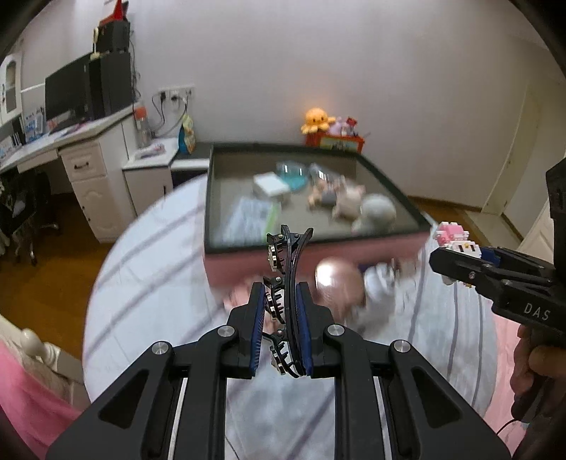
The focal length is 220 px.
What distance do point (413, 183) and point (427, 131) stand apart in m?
0.529

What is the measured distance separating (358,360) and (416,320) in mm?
202

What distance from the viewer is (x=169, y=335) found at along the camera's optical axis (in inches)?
6.43

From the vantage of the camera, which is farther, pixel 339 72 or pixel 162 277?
pixel 339 72

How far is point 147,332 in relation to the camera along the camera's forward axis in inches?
6.30

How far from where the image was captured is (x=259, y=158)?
367 mm

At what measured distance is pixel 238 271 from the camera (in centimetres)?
20.0

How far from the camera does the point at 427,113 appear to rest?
123.9 centimetres

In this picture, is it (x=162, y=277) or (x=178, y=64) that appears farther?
(x=178, y=64)

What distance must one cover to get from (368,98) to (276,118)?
2.151 ft

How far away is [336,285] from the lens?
174 millimetres

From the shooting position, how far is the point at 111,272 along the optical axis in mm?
198

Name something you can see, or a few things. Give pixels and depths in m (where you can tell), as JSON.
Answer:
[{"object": "striped bedsheet", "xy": [149, 290], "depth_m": 0.192}, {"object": "tray", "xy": [209, 198], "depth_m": 0.236}, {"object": "black hair clip", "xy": [285, 269]}, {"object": "blue-lidded container", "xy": [292, 173], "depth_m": 0.347}, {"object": "pink ball", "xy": [340, 283], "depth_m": 0.176}, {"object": "white box", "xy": [271, 184], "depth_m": 0.315}]

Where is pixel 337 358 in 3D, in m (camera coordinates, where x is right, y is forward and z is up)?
(0.021, 0.065, -0.044)

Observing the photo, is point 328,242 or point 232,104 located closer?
point 328,242

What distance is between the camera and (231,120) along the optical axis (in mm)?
1231

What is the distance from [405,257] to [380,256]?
0.186 feet

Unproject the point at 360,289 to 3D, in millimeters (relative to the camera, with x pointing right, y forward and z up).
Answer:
(71, 174, -49)
